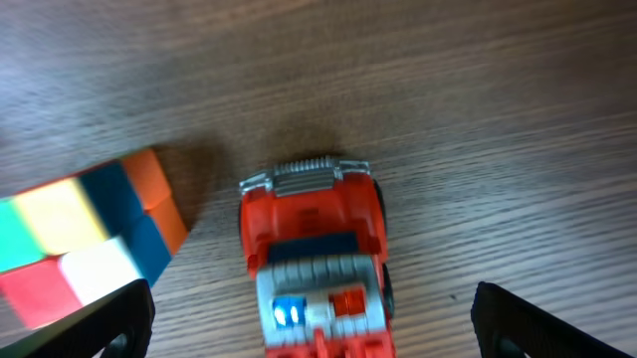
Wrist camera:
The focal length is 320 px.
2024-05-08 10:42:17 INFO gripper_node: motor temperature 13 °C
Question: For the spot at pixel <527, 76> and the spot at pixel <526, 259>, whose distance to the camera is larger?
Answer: the spot at pixel <526, 259>

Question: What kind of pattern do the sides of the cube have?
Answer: The cube's sides are divided into squares of different colours.

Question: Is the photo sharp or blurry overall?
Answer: Somewhat blurry.

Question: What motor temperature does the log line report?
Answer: 13 °C

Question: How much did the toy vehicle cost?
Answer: Can't tell from the photo.

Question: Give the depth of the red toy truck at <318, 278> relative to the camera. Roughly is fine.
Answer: 101 millimeters

